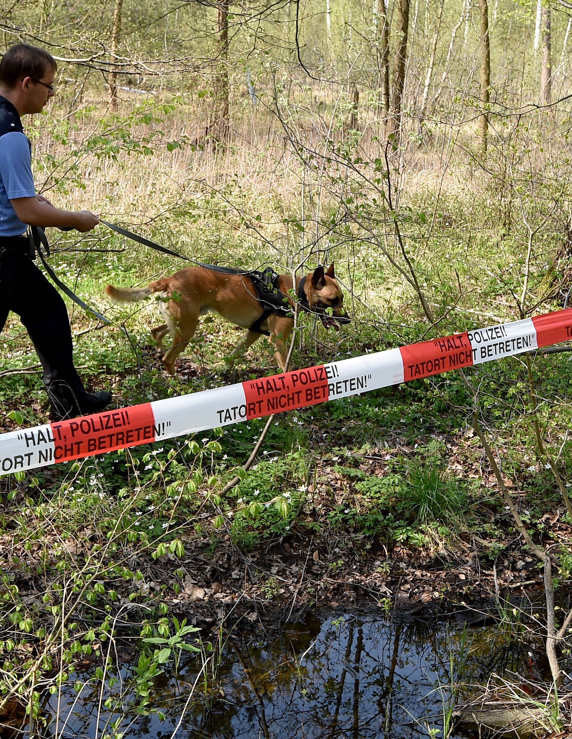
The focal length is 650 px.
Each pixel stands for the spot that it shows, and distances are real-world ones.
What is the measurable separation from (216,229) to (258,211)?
790 mm

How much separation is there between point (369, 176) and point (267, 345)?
18.5ft

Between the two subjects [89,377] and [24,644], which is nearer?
[24,644]

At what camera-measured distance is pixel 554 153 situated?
375 inches

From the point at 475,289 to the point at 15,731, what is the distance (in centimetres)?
600

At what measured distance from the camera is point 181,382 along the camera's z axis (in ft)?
17.7

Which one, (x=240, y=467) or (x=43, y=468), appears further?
(x=43, y=468)

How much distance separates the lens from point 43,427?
296 cm

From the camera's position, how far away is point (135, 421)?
3147mm

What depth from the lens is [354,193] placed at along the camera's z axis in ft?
15.1

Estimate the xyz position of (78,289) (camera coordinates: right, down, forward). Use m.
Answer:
(-2.19, -0.84, 6.82)

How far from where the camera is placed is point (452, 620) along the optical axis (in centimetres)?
362

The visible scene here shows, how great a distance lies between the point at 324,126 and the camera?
542 centimetres

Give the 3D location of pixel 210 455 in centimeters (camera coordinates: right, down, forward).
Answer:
(-37, 43, 320)

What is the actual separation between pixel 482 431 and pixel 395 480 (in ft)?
3.49

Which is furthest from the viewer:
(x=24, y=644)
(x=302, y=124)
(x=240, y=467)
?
(x=302, y=124)

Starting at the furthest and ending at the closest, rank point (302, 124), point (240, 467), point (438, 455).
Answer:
point (302, 124)
point (438, 455)
point (240, 467)

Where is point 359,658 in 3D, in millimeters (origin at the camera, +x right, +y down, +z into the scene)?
(373, 1466, 3272)

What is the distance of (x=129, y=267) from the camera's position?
24.1 feet

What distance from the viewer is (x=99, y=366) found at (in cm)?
541

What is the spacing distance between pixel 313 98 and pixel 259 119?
6.56 metres

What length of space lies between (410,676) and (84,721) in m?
1.51
